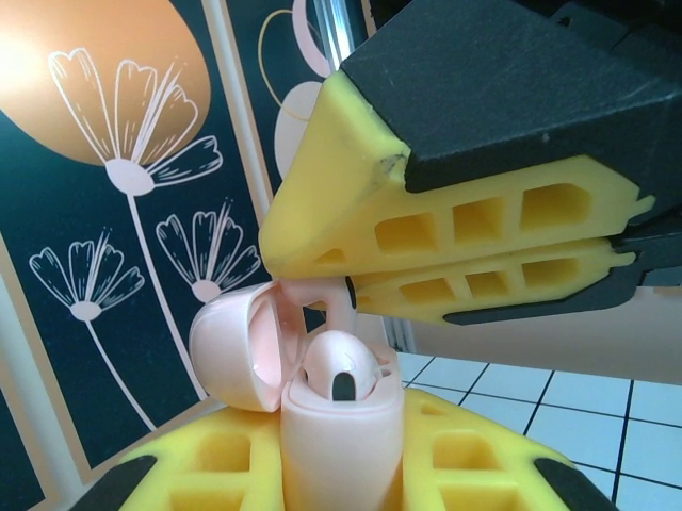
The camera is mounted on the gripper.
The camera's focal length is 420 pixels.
Need depth of pixel (440, 432) from the camera. In millimeters, please. Format: JSON
=> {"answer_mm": 70}
If I'm looking through this camera, how far away is the pale pink charging case at (339, 452)? In millimeters, please. Format: JSON
=> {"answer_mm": 60}
Less than 2000 millimetres between the lens and pixel (464, 376)? Format: JSON
=> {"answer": true}
Now find how far pixel (52, 363) is from the pale pink charging case at (339, 452). In millimeters, please. Format: JSON
=> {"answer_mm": 476}
Compute the depth of pixel (52, 363) in camera coordinates. In millimeters, please. Format: JSON
=> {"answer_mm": 427}
I'm trying to tell which is farther from the camera, pixel (157, 217) or pixel (346, 82). Format: JSON
=> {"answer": "pixel (157, 217)"}
Pixel (675, 133) — depth? In millimeters, please. Format: JSON
=> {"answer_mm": 54}
